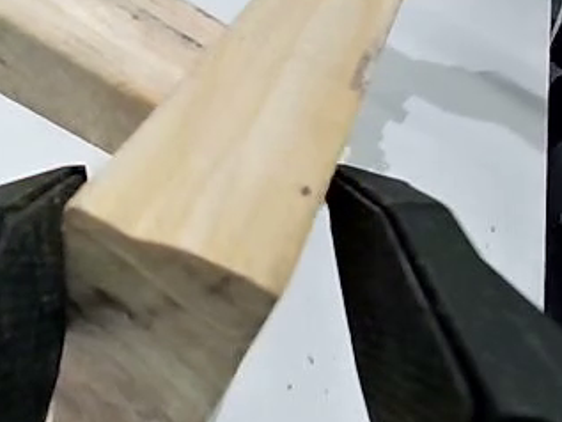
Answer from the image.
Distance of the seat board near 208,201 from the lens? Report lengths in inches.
2.7
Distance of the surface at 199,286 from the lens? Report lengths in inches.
2.6
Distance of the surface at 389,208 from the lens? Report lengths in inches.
3.2
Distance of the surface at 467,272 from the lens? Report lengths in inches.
2.7
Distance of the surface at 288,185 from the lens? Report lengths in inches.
2.8
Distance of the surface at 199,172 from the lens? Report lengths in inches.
2.8
